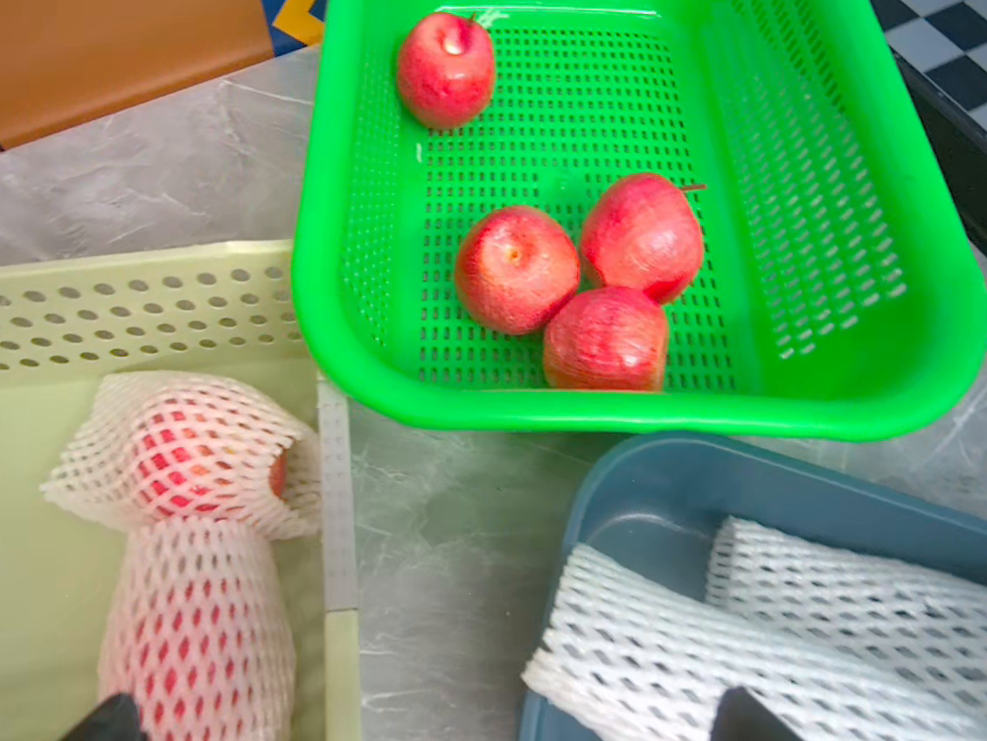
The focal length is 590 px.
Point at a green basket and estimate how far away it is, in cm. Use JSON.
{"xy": [690, 45], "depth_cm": 41.8}
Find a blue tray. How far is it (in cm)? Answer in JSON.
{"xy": [655, 497], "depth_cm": 27.6}
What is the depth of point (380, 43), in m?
0.33
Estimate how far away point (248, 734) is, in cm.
20.0
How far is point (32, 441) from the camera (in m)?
0.30
